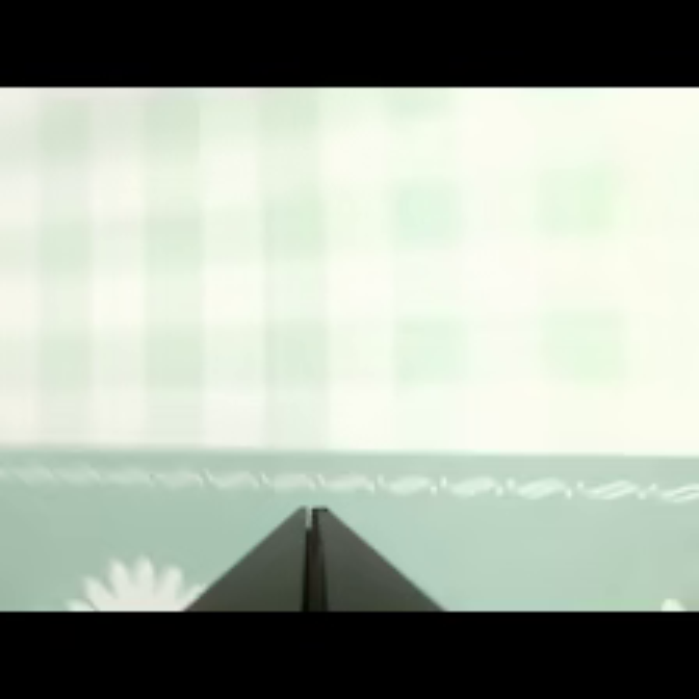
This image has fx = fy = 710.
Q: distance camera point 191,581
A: Its depth is about 461 mm.
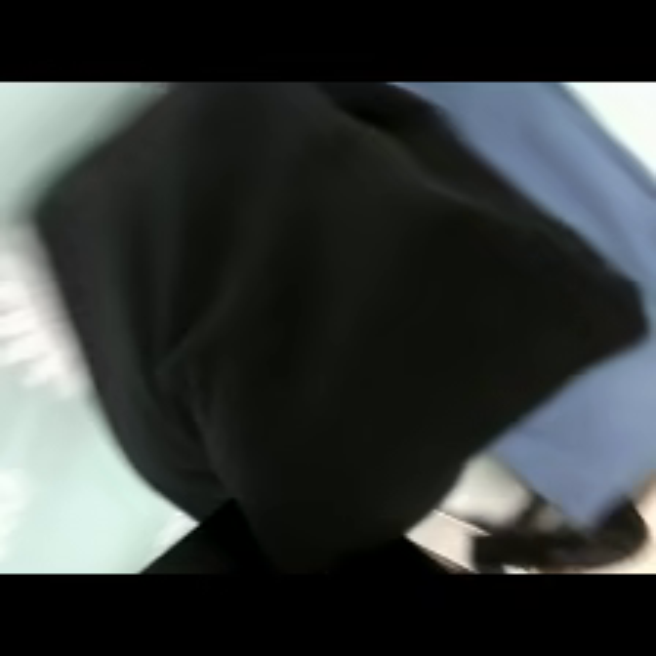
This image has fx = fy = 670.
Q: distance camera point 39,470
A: Its depth is about 465 mm.
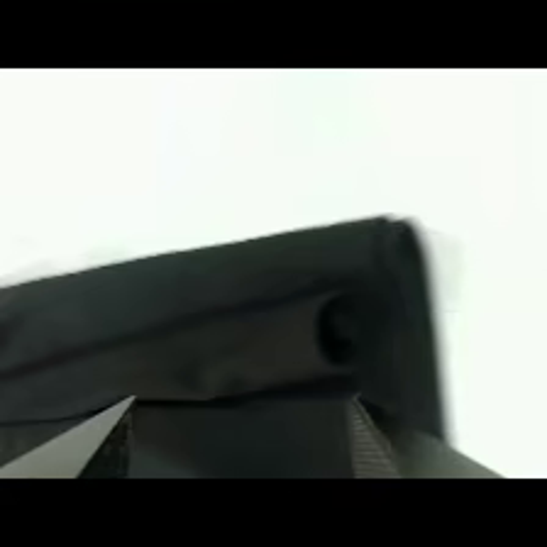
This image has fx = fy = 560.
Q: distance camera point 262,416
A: Its depth is about 234 mm.
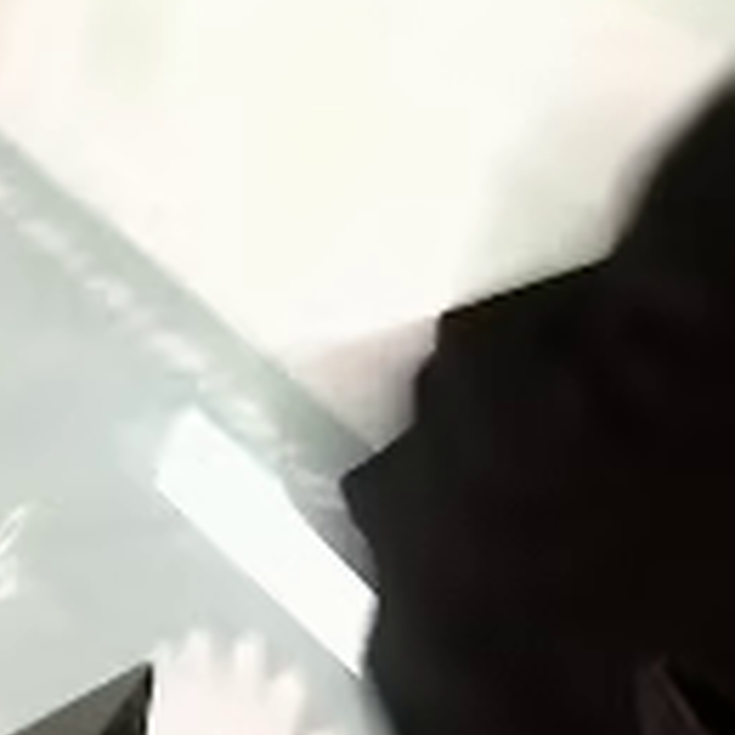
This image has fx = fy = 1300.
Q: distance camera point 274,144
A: Its depth is about 348 mm.
